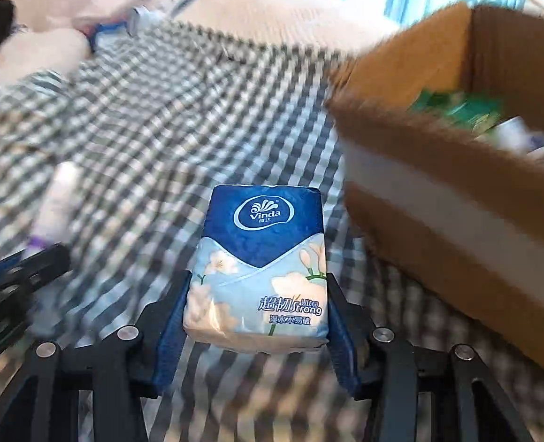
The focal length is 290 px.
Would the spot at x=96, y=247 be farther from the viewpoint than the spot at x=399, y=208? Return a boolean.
True

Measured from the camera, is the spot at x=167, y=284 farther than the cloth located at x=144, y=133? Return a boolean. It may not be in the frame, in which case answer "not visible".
False

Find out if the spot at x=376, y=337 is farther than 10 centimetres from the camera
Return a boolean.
False

